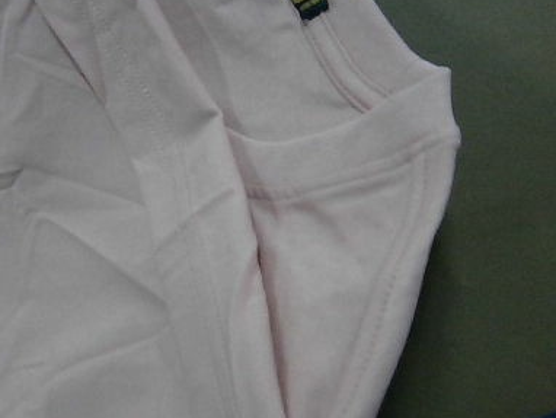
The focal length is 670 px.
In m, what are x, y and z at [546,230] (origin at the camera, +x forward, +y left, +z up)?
(0.243, -0.094, -0.008)

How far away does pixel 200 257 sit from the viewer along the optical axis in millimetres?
244

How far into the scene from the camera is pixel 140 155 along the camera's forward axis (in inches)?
10.17

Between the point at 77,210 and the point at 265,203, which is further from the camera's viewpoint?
the point at 77,210

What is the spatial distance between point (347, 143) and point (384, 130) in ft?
0.045

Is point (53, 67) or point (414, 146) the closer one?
point (414, 146)

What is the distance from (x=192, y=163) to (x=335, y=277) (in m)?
0.069

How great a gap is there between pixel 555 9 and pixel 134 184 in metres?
0.163

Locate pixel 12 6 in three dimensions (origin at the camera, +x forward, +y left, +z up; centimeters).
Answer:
(25.9, 10.5, 8.0)

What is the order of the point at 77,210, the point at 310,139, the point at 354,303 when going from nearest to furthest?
the point at 354,303 < the point at 310,139 < the point at 77,210

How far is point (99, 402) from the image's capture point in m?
0.257

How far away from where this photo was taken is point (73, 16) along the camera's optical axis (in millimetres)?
254

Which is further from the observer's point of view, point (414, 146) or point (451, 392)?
point (451, 392)

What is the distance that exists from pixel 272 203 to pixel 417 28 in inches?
3.17

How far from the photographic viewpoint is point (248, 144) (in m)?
0.246

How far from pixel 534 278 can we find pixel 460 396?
0.051 metres

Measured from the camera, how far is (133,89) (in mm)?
255

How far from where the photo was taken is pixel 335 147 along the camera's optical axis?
23.7 cm

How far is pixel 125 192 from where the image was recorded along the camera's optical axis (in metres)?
0.261

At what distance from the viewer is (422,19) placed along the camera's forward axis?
0.240 metres

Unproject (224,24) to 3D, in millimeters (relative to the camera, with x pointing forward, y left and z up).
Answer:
(250, 20, 69)

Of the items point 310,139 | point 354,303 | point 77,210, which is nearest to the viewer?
point 354,303
